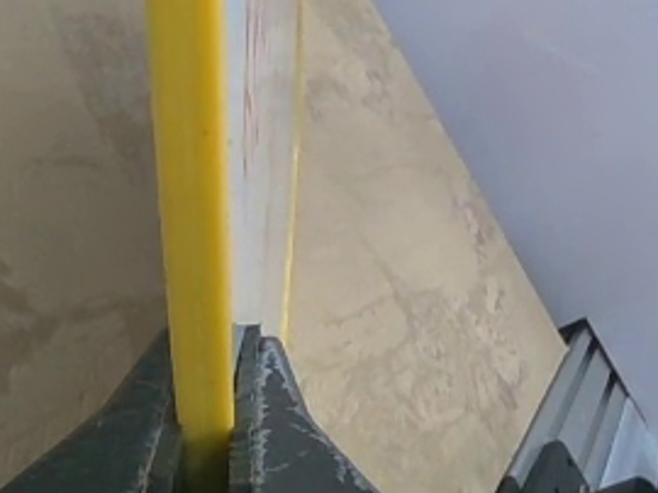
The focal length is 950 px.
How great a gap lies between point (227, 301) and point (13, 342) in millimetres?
211

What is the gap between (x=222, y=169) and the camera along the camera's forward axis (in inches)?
3.48

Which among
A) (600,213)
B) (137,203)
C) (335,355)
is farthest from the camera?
(600,213)

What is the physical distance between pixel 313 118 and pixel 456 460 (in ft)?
0.668

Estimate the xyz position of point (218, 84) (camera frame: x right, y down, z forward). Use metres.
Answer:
(-0.010, -0.014, 0.083)

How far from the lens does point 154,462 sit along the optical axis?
0.325 feet

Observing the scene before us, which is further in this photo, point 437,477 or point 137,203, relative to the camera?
point 437,477

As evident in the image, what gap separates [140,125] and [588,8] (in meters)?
0.436

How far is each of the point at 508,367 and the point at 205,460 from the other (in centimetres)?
52.6

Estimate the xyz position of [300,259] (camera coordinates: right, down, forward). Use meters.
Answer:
(-0.014, 0.006, 0.460)

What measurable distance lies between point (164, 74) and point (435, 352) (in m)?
0.463

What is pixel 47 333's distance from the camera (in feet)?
0.988

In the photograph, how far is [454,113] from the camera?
767mm

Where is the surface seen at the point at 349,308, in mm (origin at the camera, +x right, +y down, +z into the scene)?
(10, 31, 478)

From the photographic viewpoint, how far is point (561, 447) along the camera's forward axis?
1.954 ft

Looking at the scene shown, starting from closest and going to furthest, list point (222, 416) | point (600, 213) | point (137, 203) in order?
point (222, 416) < point (137, 203) < point (600, 213)

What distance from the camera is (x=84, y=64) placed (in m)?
0.381

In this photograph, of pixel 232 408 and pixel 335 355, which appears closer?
pixel 232 408

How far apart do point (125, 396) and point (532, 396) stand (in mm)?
533

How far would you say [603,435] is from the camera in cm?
68.1

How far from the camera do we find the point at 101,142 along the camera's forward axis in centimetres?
36.8

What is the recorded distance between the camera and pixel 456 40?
751mm
